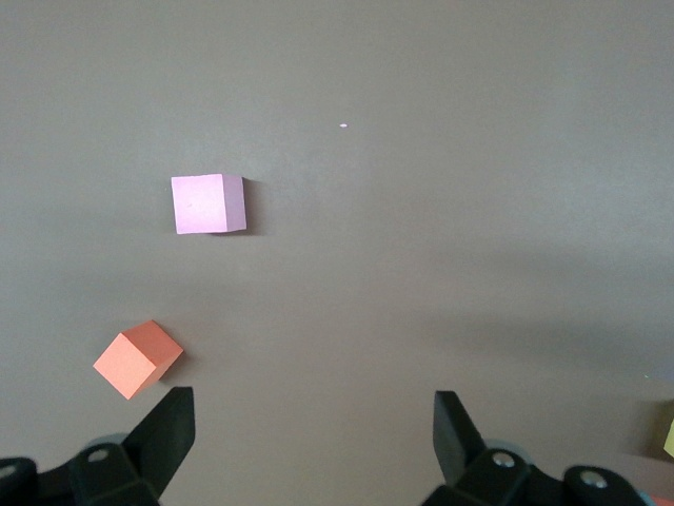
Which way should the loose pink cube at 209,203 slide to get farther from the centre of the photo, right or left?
Left
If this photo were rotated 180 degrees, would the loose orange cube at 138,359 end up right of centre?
Yes
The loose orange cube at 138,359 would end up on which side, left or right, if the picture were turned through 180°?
Right
